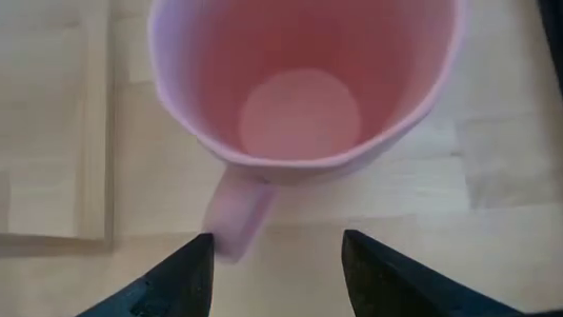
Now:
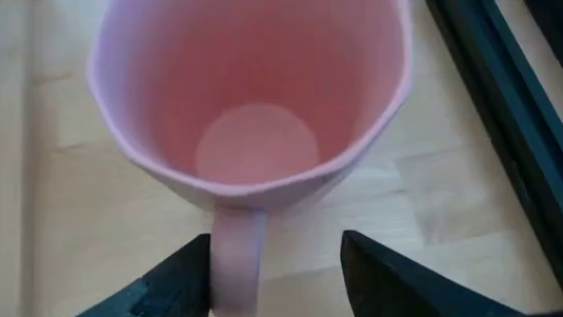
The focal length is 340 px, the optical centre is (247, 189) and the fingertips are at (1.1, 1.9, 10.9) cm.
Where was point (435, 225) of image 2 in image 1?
[485, 191]
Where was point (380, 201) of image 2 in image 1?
[432, 162]
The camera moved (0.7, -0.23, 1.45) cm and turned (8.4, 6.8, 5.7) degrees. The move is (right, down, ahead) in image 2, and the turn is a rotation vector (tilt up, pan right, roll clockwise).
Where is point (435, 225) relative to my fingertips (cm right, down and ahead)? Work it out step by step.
Match in image 1: (485, 191)
Lens distortion: small
Without the rotation = (485, 191) rotated by (-8.4, -6.8, -5.7) degrees = (432, 219)
Disparity in y = 219 - 225 = -6 px, too small to triangulate
Estimated depth ≈ 16.5 cm
Right of the camera = (x - centre x) * depth / focal length = (435 - 247) * 16.5 / 340 = 9.1 cm
Down from the camera = (y - centre y) * depth / focal length = (225 - 189) * 16.5 / 340 = 1.7 cm
From the fingertips = (right, down, depth) - fingertips = (9.1, 1.7, 16.5) - (1.1, 1.9, 10.9) = (8.0, -0.2, 5.6) cm
If I closed now, would that point be between the fingertips? no
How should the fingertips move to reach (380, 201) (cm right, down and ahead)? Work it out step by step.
Match in image 1: (432, 162)
Lens distortion: small
Without the rotation = (432, 162) rotated by (-8.4, -6.8, -5.7) degrees = (381, 197)
Disparity in y = 197 - 201 = -4 px, too small to triangulate
Estimated depth ≈ 17.1 cm
Right of the camera = (x - centre x) * depth / focal length = (380 - 247) * 17.1 / 340 = 6.7 cm
Down from the camera = (y - centre y) * depth / focal length = (201 - 189) * 17.1 / 340 = 0.6 cm
From the fingertips = (right, down, depth) - fingertips = (6.7, 0.6, 17.1) - (1.1, 1.9, 10.9) = (5.6, -1.3, 6.2) cm
If I closed now, would that point be between the fingertips? no
